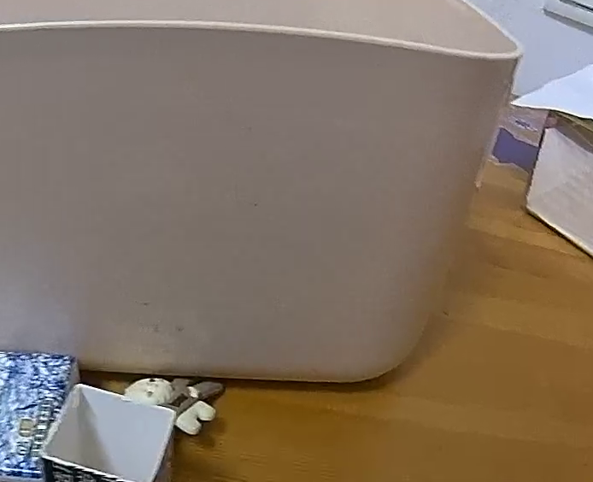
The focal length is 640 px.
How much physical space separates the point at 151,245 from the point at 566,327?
0.195 meters

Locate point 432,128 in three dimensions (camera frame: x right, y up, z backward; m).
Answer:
(0.033, 0.027, -0.149)

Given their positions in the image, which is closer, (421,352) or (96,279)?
(96,279)

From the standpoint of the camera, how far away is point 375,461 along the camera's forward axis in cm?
18.8

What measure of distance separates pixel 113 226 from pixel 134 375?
0.065 metres

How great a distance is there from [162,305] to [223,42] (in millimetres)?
78

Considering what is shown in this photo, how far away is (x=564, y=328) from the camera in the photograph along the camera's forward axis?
10.52 inches

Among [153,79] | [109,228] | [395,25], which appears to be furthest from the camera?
[395,25]

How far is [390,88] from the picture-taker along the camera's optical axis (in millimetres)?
141

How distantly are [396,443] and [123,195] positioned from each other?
114 millimetres

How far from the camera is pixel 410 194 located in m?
0.160

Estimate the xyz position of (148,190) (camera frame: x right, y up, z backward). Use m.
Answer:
(-0.035, 0.013, -0.150)

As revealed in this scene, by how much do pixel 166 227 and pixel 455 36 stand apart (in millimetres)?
136

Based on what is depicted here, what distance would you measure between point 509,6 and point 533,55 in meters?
0.052

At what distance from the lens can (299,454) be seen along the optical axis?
0.186m

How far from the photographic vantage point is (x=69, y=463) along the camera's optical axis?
0.108 m

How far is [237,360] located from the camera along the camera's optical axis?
191mm

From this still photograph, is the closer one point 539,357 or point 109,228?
point 109,228

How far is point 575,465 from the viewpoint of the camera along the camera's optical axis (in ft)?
0.655

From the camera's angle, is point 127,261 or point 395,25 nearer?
point 127,261

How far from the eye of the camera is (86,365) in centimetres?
18.8

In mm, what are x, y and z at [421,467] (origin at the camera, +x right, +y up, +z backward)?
(41, -69, -189)

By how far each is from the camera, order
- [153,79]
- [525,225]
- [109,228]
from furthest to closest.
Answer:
[525,225], [109,228], [153,79]
